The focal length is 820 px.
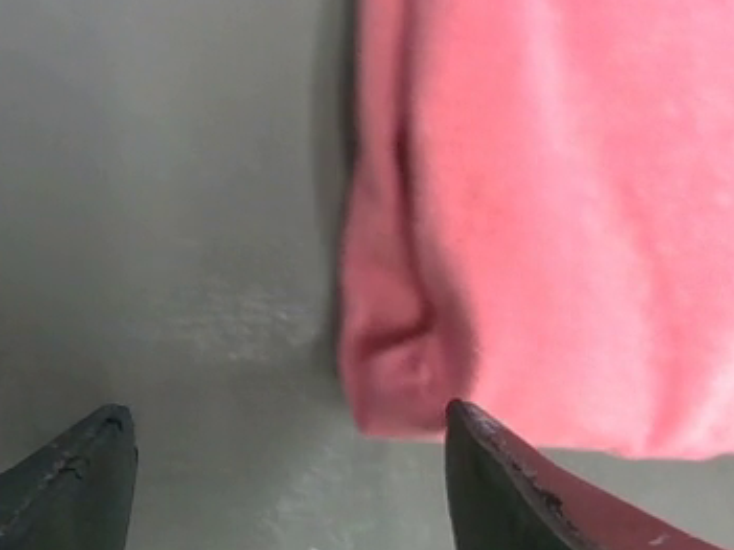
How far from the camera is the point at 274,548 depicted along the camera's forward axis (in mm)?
163

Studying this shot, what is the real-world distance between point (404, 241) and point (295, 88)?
37 millimetres

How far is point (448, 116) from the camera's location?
0.165 m

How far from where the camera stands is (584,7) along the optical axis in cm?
17.9

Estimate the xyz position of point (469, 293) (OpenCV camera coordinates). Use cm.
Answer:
(2.0, 0.4, 16.4)

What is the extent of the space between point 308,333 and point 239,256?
0.022 metres

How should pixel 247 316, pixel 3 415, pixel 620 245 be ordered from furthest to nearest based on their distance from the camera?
pixel 620 245, pixel 247 316, pixel 3 415

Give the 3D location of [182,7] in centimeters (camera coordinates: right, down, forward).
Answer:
(-3.4, -5.0, 15.2)

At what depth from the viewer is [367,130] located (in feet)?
0.537

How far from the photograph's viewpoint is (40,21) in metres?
0.139

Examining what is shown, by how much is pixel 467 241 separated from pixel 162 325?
62 mm

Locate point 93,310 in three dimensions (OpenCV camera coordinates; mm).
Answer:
(-50, 6, 144)

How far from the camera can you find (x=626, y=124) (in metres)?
0.182

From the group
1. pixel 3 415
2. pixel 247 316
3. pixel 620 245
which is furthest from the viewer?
pixel 620 245

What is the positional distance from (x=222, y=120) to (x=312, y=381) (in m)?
0.055

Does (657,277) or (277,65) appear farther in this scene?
(657,277)

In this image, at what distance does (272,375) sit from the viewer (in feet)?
0.531

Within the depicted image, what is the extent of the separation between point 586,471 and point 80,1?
155 mm

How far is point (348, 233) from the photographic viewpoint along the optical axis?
167 millimetres

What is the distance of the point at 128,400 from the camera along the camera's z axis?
14.8 centimetres

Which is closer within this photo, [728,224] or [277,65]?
[277,65]

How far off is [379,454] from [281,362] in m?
0.031

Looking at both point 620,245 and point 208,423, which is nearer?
point 208,423
